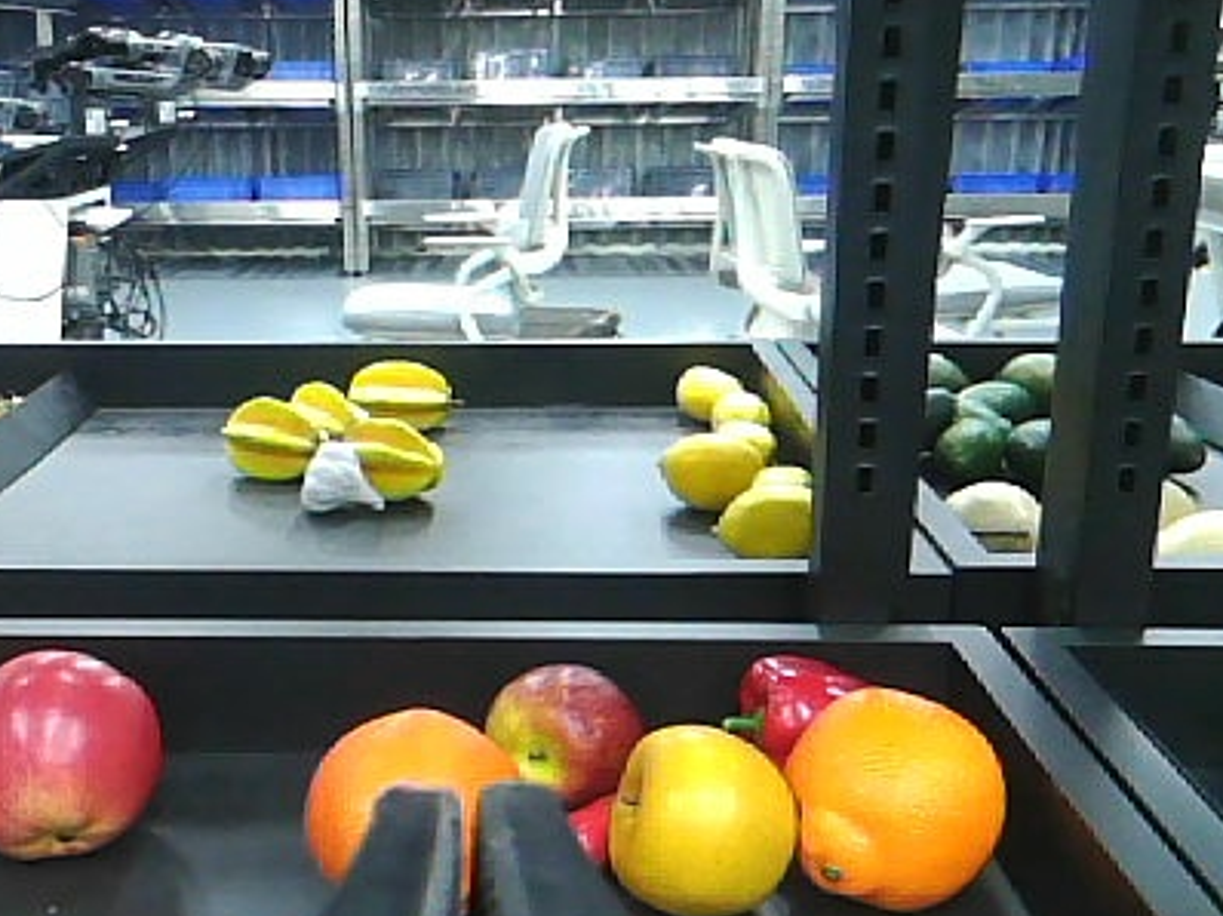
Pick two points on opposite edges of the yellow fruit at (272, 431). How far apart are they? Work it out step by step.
Actual size ≈ 7.5 cm
Endpoints: (248, 475), (288, 403)
Apparent size = √((288 − 248)² + (475 − 403)²) = 82 px
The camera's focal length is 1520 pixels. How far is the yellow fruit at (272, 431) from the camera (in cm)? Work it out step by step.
Depth = focal length × actual size ÷ apparent size = 1520 × 7.5 ÷ 82 = 139.0 cm
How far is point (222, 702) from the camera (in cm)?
83.4
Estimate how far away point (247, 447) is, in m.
1.359
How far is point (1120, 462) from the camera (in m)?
0.802
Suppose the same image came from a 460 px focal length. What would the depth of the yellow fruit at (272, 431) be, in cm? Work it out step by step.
Depth = focal length × actual size ÷ apparent size = 460 × 7.5 ÷ 82 = 42.1 cm
